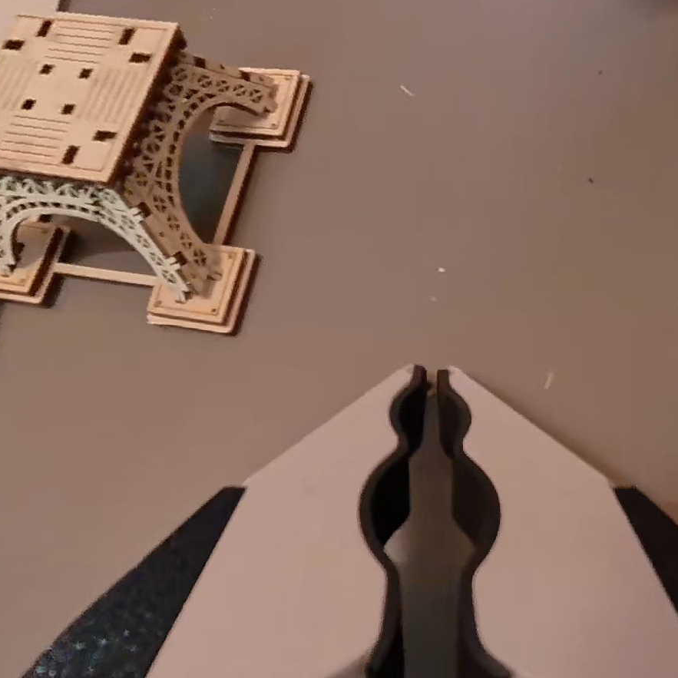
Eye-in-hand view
The estimated depth of the grey table @ (655,180) from the camera is 16.0 cm.
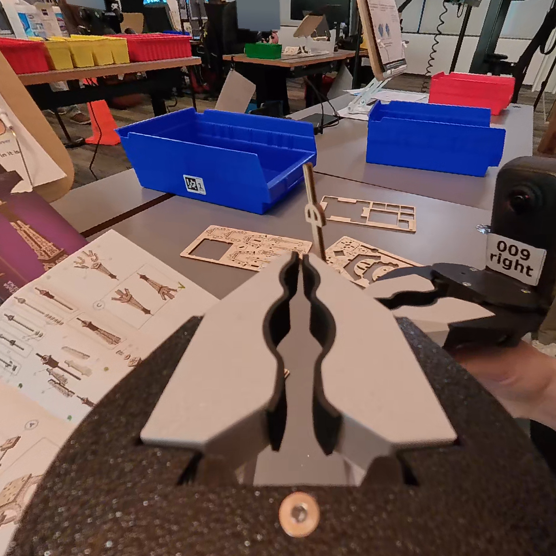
The estimated depth of the surface at (223,268) from the camera is 43.6 cm.
